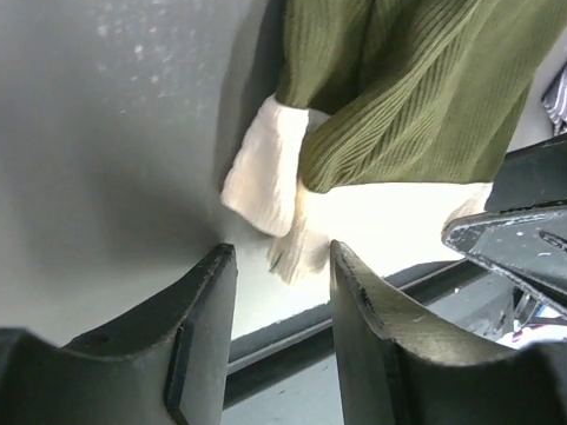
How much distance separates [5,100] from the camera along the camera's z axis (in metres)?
0.09

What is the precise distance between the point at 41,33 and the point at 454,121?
0.14 metres

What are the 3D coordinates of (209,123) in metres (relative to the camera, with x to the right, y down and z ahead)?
(-0.020, -0.024, 0.121)

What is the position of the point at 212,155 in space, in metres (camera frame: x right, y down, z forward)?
(-0.020, -0.016, 0.128)

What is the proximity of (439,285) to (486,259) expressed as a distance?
132 millimetres

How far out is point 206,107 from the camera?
0.388 ft

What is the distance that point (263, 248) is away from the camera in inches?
6.44

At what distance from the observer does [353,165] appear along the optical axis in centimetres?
13.6

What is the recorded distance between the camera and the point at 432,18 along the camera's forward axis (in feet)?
0.38

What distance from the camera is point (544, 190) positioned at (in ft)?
0.70

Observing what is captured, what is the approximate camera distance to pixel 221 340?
0.12m

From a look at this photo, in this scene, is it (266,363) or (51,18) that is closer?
(51,18)

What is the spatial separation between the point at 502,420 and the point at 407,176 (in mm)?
130

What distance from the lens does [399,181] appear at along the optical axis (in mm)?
161

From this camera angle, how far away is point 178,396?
0.07 metres

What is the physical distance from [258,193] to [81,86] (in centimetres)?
5.4

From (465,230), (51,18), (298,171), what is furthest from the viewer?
(465,230)

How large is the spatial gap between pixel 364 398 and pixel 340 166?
0.07 meters

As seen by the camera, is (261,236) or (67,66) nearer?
(67,66)

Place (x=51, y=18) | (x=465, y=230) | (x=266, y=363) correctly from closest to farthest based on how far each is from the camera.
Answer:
1. (x=51, y=18)
2. (x=465, y=230)
3. (x=266, y=363)

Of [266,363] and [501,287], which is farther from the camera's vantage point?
[501,287]

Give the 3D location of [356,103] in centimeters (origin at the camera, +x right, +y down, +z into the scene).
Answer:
(2.0, -3.0, 12.6)

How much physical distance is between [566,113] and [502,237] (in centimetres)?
13.2
